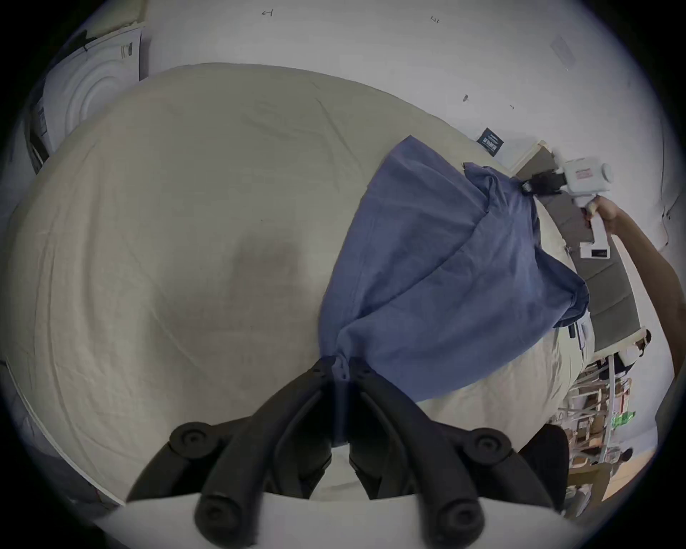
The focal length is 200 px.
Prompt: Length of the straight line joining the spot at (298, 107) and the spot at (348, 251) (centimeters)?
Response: 28.9 centimetres.

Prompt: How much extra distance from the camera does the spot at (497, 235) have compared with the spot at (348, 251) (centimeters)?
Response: 10.0 centimetres.

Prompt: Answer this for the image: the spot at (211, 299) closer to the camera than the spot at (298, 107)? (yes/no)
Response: Yes.

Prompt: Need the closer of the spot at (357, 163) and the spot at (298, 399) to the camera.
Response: The spot at (298, 399).

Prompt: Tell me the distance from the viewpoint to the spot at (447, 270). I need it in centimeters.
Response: 19.6 centimetres.

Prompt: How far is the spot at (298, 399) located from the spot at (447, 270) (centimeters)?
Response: 18.7 centimetres.

